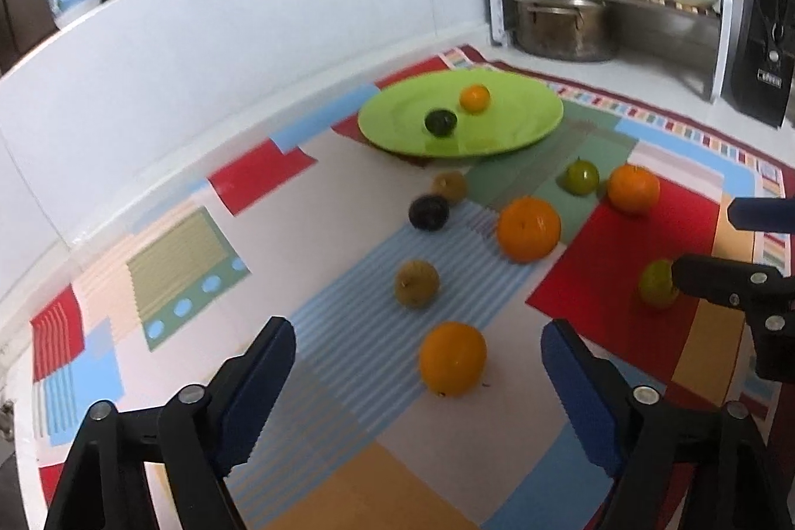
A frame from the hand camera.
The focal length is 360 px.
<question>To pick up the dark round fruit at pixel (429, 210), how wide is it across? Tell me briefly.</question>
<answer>Around 2.8 centimetres across.</answer>
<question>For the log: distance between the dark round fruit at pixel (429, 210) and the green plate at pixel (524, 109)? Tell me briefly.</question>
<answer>Straight line: 20.0 centimetres.</answer>
